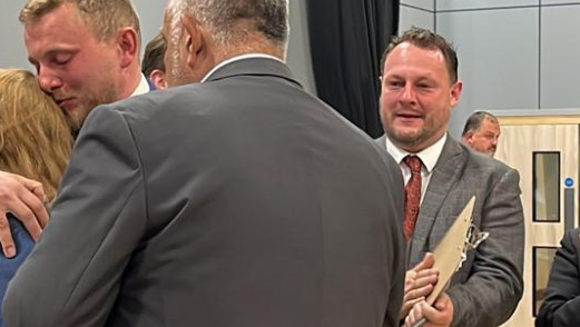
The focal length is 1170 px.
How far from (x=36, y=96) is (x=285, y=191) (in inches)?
20.3

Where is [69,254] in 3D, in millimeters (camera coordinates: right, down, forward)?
(-314, 130, 1681)

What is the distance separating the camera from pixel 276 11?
1.93m

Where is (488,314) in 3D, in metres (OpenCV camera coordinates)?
(0.47, 0.36, 2.77)

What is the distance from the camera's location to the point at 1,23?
6.77m

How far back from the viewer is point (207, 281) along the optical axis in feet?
5.63

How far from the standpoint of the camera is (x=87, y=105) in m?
2.26

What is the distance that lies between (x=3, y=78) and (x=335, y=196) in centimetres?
62

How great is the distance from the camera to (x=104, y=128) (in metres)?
1.74

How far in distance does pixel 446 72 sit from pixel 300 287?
1399 mm

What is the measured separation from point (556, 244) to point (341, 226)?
900 cm

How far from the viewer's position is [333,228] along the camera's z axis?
181 centimetres

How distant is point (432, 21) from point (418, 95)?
8445 millimetres

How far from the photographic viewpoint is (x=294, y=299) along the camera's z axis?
5.77ft

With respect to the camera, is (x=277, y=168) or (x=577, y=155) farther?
(x=577, y=155)

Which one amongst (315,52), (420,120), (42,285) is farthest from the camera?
(315,52)

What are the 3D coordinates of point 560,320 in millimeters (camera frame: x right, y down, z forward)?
(658, 383, 2829)

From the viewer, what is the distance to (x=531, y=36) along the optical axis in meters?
10.9

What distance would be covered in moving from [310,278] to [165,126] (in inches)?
12.5

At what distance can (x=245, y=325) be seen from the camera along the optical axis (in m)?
1.72

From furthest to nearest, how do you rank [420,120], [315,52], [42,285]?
[315,52] → [420,120] → [42,285]

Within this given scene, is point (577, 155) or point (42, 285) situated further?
point (577, 155)

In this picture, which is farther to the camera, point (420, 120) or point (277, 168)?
point (420, 120)
